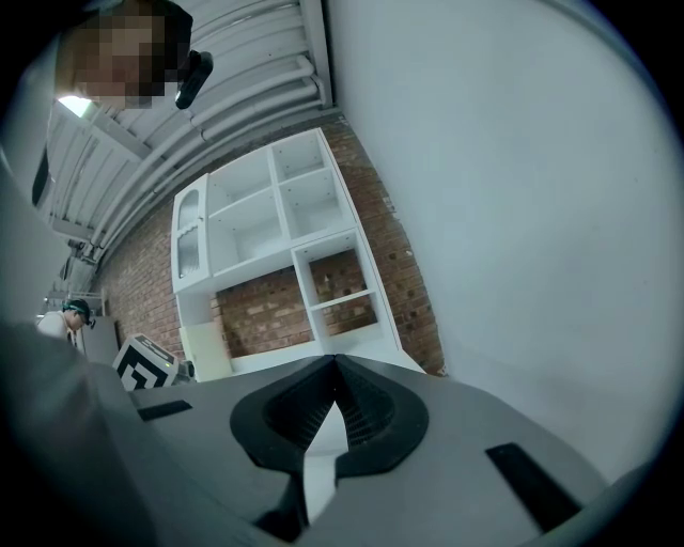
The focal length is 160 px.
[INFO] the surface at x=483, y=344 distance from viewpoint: 471 millimeters.
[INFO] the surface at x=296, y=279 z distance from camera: 899 millimeters.
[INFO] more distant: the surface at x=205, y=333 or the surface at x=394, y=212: The surface at x=394, y=212.
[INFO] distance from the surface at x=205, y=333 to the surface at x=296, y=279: 580 millimeters.
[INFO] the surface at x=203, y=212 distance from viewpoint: 640 millimeters.
